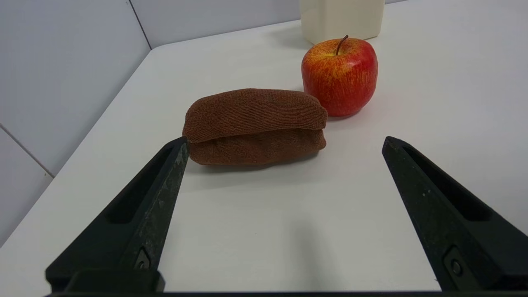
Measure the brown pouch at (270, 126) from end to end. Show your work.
Actual size ≈ 11.7 cm
Opposite edges: (184, 126), (324, 126)
Apparent size = 324 − 184 = 140 px
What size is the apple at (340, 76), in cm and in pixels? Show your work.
Actual size ≈ 8.2 cm
Opposite edges: (335, 39), (346, 115)
Apparent size = √((346 − 335)² + (115 − 39)²) = 77 px
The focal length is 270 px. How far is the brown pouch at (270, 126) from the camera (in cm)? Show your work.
Distance from the camera = focal length × actual size / apparent size = 270 × 11.7 / 140 = 22.6 cm
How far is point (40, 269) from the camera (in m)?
0.213
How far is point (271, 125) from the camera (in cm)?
21.5
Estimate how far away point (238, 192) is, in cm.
23.9
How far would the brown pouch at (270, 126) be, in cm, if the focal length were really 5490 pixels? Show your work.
Distance from the camera = focal length × actual size / apparent size = 5490 × 11.7 / 140 = 458.8 cm
